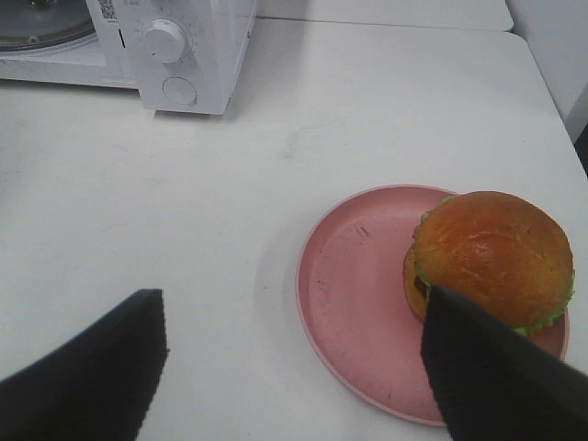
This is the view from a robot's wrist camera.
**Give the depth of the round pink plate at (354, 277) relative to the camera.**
~401 millimetres

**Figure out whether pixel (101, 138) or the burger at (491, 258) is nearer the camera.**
The burger at (491, 258)

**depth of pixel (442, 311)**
~107 millimetres

